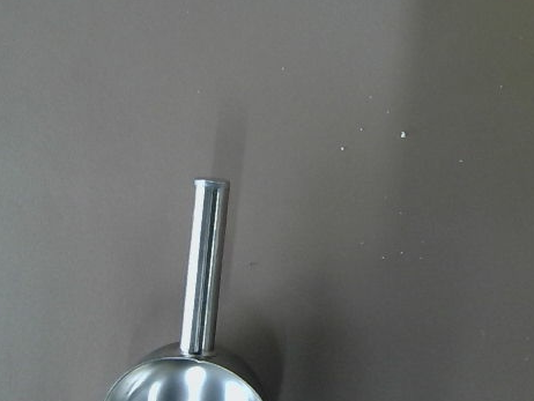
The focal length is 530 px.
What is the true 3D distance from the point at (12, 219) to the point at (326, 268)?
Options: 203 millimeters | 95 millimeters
203 millimeters
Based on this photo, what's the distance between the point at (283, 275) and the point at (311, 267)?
18 millimeters
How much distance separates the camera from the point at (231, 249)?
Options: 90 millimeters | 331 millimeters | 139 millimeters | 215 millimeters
331 millimeters
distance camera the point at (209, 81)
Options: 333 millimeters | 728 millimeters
333 millimeters
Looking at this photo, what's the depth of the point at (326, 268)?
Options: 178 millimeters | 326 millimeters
326 millimeters
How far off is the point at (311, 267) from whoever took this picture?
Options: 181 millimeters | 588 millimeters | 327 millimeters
327 millimeters
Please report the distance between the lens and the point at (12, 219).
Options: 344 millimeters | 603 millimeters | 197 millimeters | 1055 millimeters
344 millimeters
